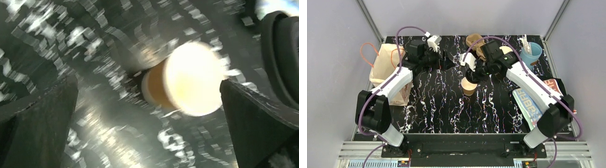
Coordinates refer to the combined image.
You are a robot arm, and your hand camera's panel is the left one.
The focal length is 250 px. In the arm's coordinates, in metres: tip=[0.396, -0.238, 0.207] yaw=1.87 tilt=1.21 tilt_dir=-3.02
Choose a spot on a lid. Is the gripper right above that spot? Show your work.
Lid: pixel (291, 57)
Going straight down, the gripper lands at: (88, 107)
Gap right in the picture ≈ 0.110 m
Gap up in the picture ≈ 0.027 m
Picture right, in the arm's axes = (cos(yaw), sin(yaw)) = (cos(1.87), sin(1.87)) = (-0.295, 0.956)
Picture up, in the arm's axes = (-sin(yaw), cos(yaw)) = (-0.956, -0.295)
Move = gap right × picture right + gap up × picture up = 0.110 × (-0.295, 0.956) + 0.027 × (-0.956, -0.295) = (-0.058, 0.097) m
New position = tip + move = (0.396, -0.238) + (-0.058, 0.097) = (0.338, -0.141) m
Length of the move = √((-0.058)² + 0.097²) = 0.113 m
Lined up (within 0.02 m)? 0.113 ≥ 0.02, so no
